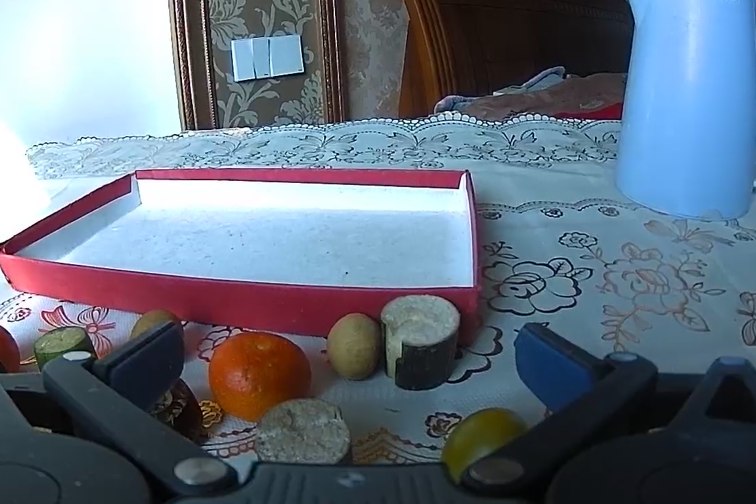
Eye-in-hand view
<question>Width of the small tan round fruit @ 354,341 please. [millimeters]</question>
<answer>Around 25 millimeters, I'd say.</answer>
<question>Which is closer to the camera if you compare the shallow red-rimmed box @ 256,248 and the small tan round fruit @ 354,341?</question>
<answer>The small tan round fruit is the nearer one.</answer>
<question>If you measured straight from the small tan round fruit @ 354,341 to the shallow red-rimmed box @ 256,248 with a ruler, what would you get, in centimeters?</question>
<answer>15.7 centimeters or so.</answer>
